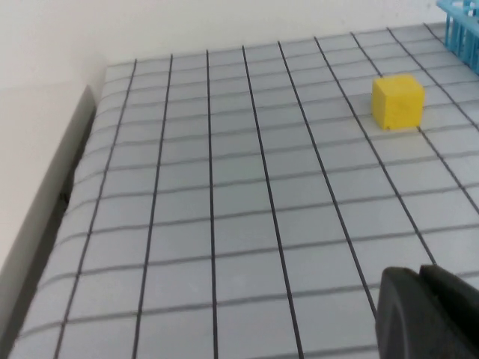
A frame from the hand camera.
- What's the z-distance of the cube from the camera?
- 43.1 cm
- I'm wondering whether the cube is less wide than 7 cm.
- yes
